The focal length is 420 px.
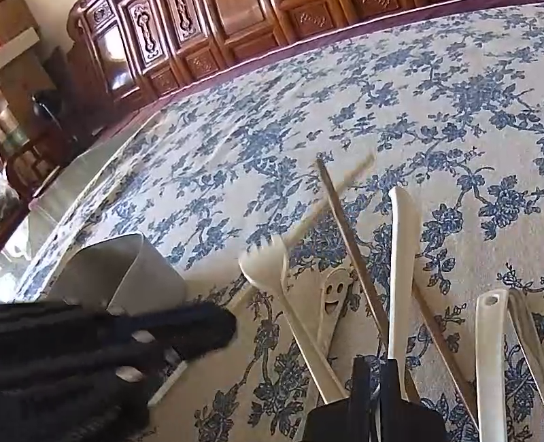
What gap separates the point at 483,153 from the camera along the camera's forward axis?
0.26 m

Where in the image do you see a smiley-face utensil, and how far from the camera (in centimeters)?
(336, 291), 23.5 centimeters

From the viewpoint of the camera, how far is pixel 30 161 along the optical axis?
67.46 inches

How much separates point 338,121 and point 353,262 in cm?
20.4

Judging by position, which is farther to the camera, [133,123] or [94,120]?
[94,120]

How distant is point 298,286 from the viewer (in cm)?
25.4

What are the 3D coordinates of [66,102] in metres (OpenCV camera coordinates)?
(-1.039, -0.592, 1.838)

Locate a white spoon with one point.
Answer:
(401,260)

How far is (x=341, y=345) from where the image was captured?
20.6cm

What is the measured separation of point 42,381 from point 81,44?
2.12m

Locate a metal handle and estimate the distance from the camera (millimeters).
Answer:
(540, 383), 136 millimeters

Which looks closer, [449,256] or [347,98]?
[449,256]

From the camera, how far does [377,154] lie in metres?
0.32

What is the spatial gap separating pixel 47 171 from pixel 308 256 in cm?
186.8

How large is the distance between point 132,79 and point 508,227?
1.84 meters

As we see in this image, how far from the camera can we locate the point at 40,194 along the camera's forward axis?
62.50 inches

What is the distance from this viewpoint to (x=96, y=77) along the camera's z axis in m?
1.84

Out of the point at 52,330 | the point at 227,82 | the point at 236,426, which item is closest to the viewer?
the point at 52,330

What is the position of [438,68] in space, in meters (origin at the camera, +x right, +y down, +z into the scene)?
(0.168, -0.169, 0.404)

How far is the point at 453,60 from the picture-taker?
403 millimetres
